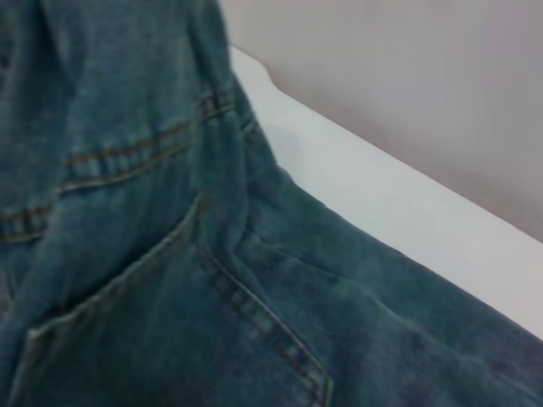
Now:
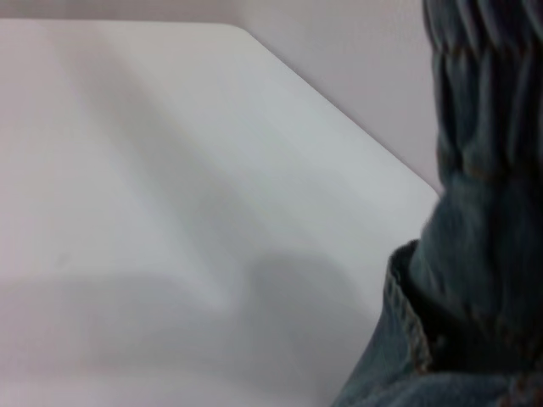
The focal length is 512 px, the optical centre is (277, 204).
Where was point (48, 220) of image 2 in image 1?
out of view
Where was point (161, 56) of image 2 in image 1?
out of view
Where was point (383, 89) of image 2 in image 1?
out of view
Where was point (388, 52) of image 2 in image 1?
out of view
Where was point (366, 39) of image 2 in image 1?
out of view
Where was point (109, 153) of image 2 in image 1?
out of view
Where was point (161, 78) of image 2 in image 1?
out of view
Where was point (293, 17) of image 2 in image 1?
out of view
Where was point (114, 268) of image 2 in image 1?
out of view
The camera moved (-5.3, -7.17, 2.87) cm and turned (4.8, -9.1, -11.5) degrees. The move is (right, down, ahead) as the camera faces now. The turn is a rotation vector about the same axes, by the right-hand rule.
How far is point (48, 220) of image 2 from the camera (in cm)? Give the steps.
Match in image 1: out of view, so can't triangulate
Depth by eye ~ 31.4 cm
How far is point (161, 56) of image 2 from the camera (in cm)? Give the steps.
Match in image 1: out of view, so can't triangulate
Depth by eye ~ 54.0 cm
